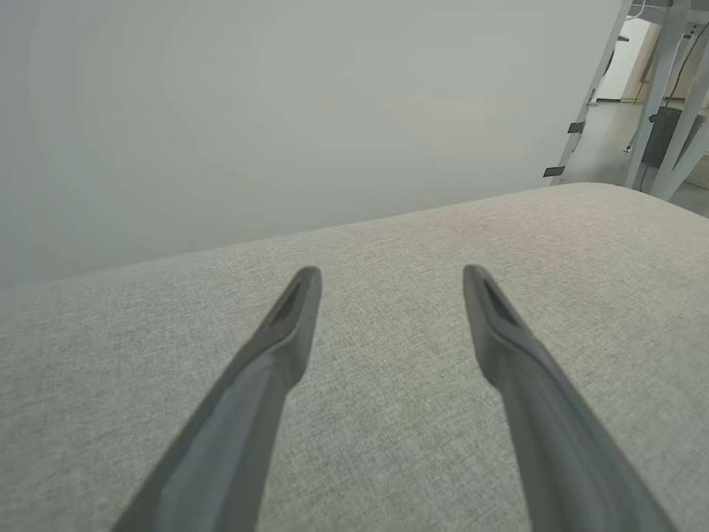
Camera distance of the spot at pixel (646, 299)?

~236 mm.

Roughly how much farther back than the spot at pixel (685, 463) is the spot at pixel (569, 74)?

~457 mm.

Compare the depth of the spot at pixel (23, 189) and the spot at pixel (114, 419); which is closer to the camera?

The spot at pixel (114, 419).

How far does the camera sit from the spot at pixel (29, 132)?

~347 mm.

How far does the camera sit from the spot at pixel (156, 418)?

~144 mm.

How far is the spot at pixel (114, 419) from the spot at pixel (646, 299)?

~312 mm.

